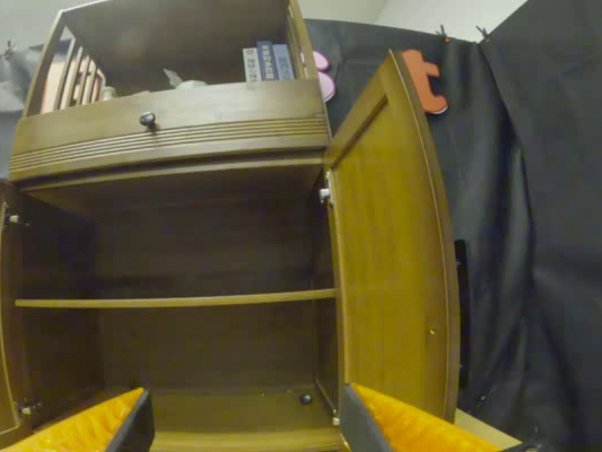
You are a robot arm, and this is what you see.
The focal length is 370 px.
Range to the spot at (287, 7) in cm? Round it. roughly 85 centimeters
Find the distance between the brown shoe cabinet near (179, 132) and the camera. (in cm) Round it. roughly 55 centimeters
